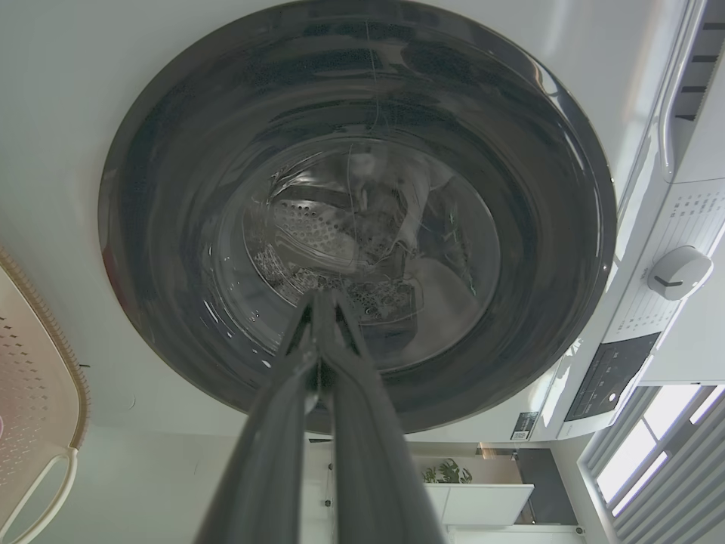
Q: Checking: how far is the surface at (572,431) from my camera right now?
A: ~23.0 in
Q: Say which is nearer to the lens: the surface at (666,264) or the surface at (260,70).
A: the surface at (260,70)
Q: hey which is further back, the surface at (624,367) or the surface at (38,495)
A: the surface at (624,367)
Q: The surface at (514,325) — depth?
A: ~15.8 in
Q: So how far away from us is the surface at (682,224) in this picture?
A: ~15.6 in
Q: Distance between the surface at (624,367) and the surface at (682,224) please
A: ~8.4 in
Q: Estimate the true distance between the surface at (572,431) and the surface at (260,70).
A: ~25.2 in
